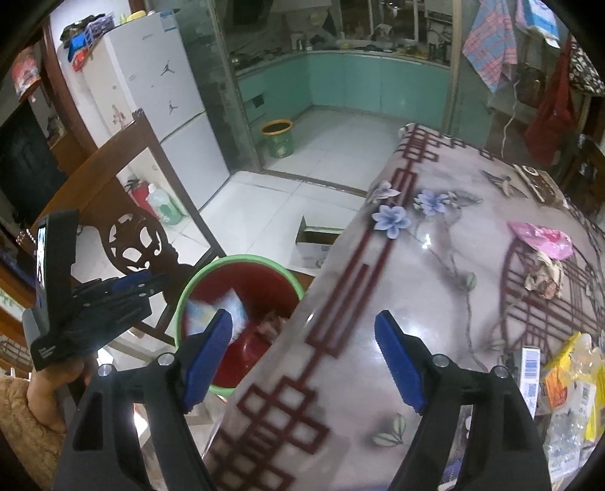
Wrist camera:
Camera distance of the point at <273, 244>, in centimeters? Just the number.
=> 129.5
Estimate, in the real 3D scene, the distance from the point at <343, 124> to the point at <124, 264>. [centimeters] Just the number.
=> 225.4
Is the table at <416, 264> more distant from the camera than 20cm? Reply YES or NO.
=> YES.
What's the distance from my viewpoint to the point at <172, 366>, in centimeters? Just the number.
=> 6.6
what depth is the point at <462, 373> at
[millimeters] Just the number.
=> 61
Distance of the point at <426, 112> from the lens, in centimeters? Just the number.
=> 179.4
